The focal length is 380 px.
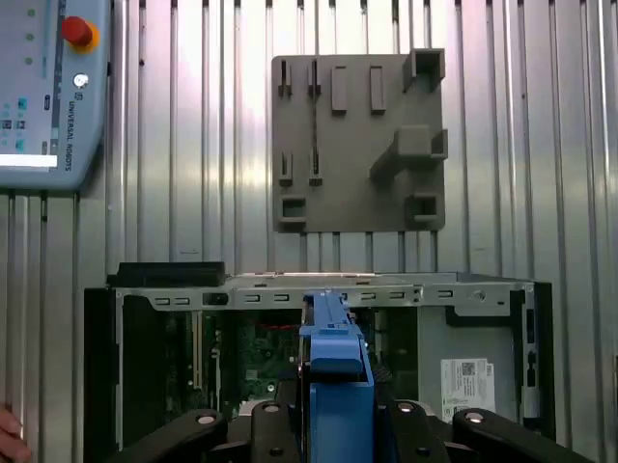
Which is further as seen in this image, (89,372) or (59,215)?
(59,215)

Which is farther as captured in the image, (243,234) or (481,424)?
(243,234)

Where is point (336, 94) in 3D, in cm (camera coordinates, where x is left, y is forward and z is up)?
(-3.6, 46.2, 17.1)

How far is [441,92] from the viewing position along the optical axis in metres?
0.480

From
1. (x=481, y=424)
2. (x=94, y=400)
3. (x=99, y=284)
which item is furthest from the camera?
(x=99, y=284)

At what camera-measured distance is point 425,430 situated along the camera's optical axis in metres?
0.102

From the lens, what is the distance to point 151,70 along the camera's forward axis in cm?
47.9

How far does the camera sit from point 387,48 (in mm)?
482

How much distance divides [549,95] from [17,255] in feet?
2.287

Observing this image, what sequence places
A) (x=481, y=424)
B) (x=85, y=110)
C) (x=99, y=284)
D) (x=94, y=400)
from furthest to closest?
(x=99, y=284)
(x=85, y=110)
(x=94, y=400)
(x=481, y=424)

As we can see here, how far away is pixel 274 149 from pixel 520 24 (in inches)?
14.03

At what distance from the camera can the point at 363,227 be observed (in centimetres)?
46.6

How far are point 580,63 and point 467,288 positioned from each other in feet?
1.291

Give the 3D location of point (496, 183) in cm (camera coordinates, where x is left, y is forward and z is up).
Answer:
(-23.8, 47.6, 6.5)

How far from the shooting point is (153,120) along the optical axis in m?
0.476

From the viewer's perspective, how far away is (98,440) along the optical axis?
28.6cm

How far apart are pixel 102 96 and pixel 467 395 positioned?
0.487 m

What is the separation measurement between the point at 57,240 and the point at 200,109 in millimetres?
241

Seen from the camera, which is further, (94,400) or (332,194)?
(332,194)

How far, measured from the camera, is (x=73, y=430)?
460 millimetres

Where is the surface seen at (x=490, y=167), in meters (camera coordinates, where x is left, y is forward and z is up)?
(-0.229, 0.476, 0.086)

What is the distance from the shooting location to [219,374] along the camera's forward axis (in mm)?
374

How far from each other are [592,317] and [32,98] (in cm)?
72.3
